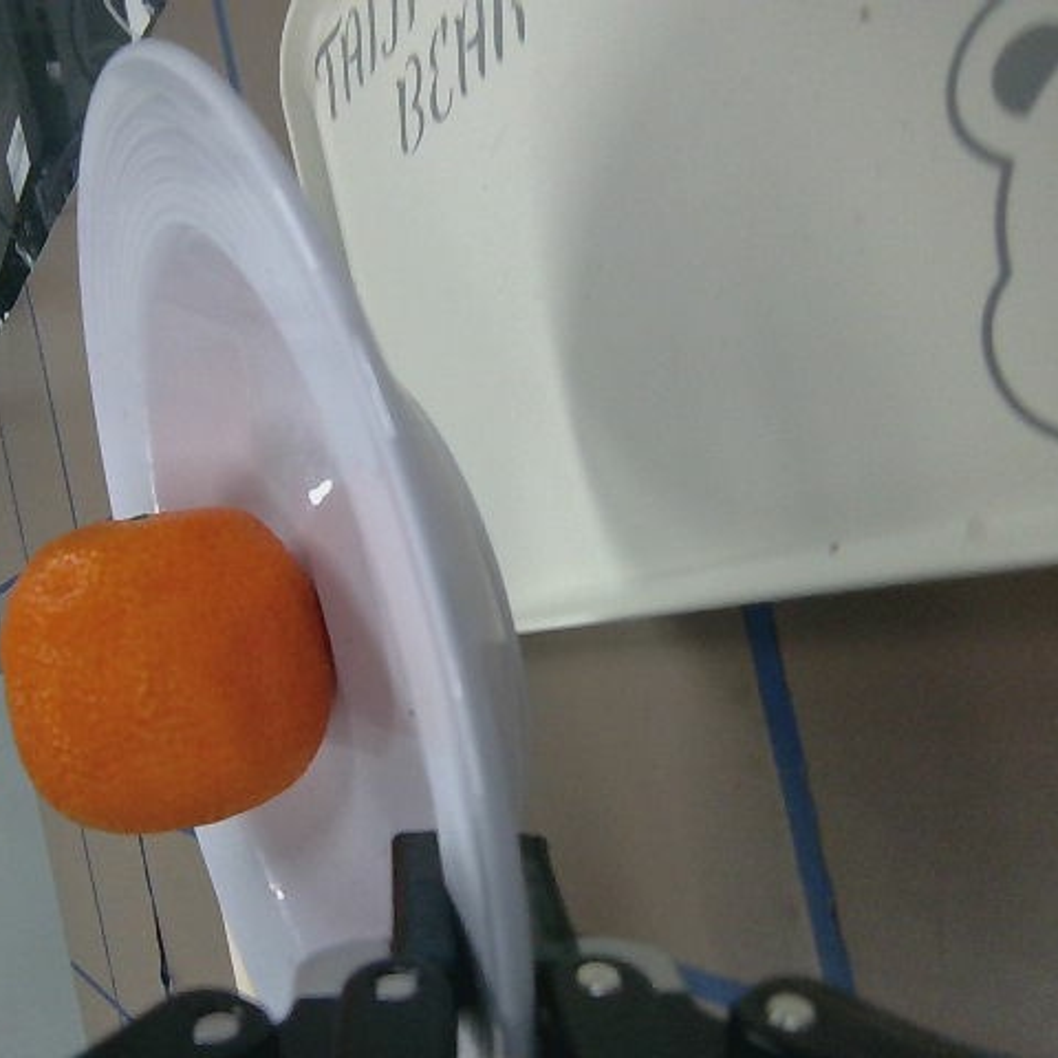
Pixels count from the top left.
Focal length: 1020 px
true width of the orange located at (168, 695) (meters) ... 0.065
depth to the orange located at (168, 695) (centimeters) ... 19.0
